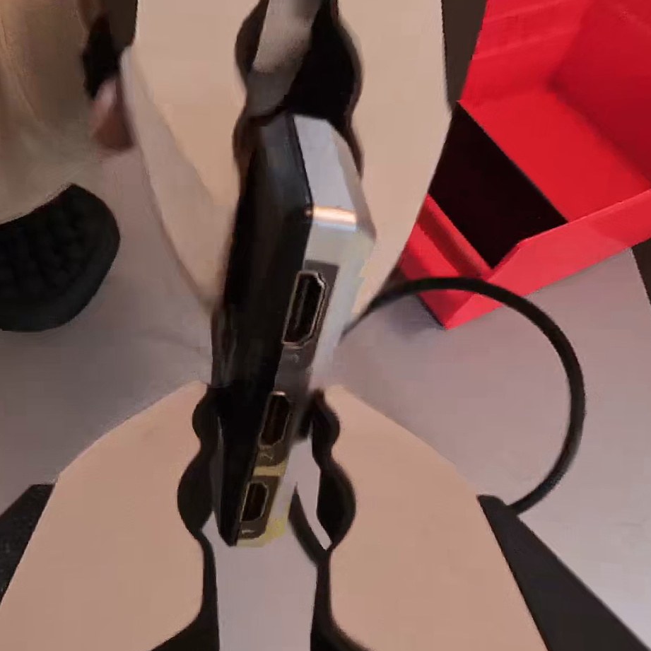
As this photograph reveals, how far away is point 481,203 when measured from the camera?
0.450 metres

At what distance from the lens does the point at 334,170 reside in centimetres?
10.8

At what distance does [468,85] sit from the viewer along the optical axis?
0.553 m

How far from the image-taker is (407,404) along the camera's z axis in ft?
1.279

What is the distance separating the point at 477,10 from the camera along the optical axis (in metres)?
0.158

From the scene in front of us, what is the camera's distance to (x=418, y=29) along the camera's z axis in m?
0.150

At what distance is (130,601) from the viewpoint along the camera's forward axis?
66mm

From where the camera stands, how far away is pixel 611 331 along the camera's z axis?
45.9 centimetres

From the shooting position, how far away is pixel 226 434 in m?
0.127
